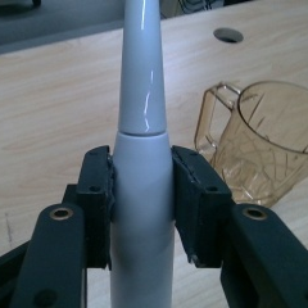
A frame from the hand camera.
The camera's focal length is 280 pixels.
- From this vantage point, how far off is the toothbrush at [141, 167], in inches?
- About 3.5 inches
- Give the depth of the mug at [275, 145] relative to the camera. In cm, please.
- About 19.9 centimeters
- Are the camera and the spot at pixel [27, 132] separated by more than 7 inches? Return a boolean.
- True
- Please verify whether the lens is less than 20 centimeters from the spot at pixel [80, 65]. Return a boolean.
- False
